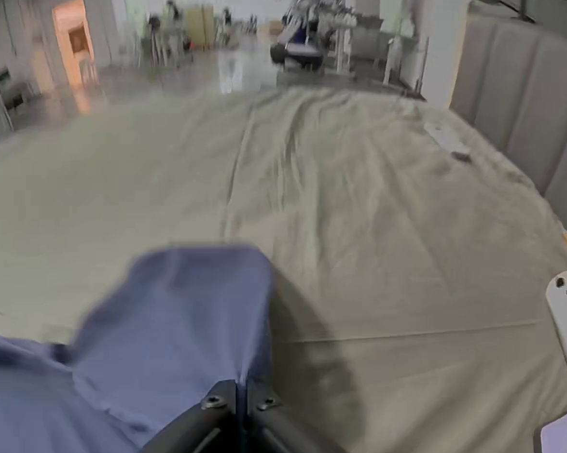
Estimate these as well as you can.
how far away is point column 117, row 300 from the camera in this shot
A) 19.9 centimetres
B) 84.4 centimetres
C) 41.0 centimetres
A
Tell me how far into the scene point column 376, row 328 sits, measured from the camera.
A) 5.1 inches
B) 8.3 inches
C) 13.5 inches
B
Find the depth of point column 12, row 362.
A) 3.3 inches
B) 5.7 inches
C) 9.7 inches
B
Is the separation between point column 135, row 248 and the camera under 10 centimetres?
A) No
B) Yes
A
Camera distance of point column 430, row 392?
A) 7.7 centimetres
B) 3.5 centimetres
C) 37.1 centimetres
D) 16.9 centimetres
D
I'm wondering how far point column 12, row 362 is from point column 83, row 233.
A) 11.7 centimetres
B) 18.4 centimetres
B
